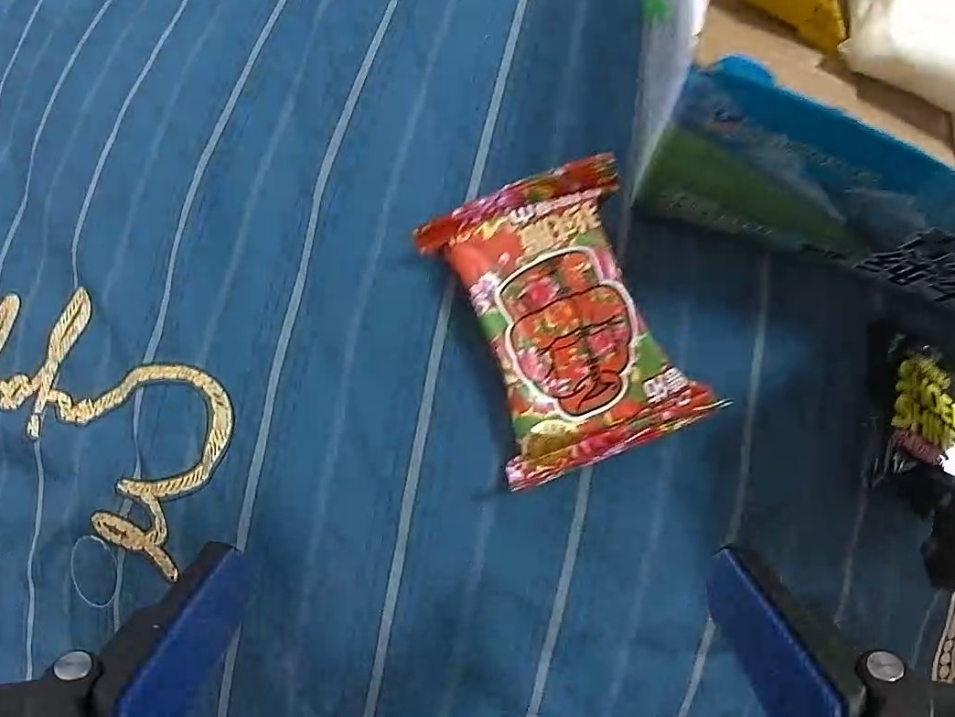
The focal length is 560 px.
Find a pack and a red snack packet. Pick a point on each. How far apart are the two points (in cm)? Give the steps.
Pack: pixel (928, 419), depth ≈ 18.3 cm
Red snack packet: pixel (563, 323), depth ≈ 19.5 cm
Offset in the image plane ≈ 16.8 cm
Depth offset = 19.5 - 18.3 = 1.2 cm
Straight-line distance = sqrt(offset in the image plane^2 + depth offset^2) = sqrt(16.8^2 + 1.2^2) = 16.8 cm
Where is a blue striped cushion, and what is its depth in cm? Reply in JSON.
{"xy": [252, 199], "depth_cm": 22.5}
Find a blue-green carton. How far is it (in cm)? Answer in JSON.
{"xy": [790, 171], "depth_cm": 15.3}
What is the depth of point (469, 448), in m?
0.212
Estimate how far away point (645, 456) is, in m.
0.210
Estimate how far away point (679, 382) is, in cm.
18.9
